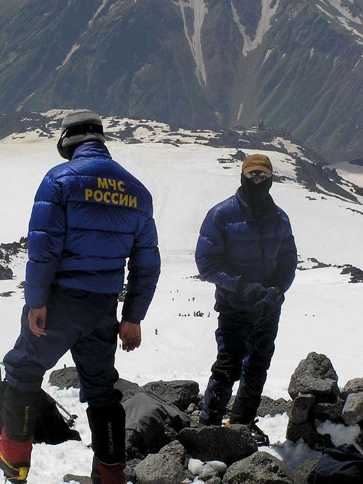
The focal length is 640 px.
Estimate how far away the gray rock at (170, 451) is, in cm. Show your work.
Endpoints: (159, 451), (186, 461)
Actual span ≈ 22.6 cm
Apparent span = √((186 - 159)² + (461 - 451)²) = 29 px
Distance from the camera = focal length × actual span / apparent span = 640 × 22.6 / 29 = 498.8 cm
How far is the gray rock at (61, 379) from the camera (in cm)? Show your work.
Endpoints: (48, 380), (78, 380)
Actual span ≈ 36.8 cm
Apparent span = 78 - 48 = 30 px
Distance from the camera = focal length × actual span / apparent span = 640 × 36.8 / 30 = 785.1 cm
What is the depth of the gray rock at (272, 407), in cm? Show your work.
Endpoints: (259, 406), (289, 409)
Actual span ≈ 33.6 cm
Apparent span = √((289 - 259)² + (409 - 406)²) = 30 px
Distance from the camera = focal length × actual span / apparent span = 640 × 33.6 / 30 = 716.8 cm
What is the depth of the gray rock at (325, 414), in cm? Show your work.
Endpoints: (312, 412), (341, 412)
Actual span ≈ 25.9 cm
Apparent span = 341 - 312 = 29 px
Distance from the camera = focal length × actual span / apparent span = 640 × 25.9 / 29 = 571.6 cm
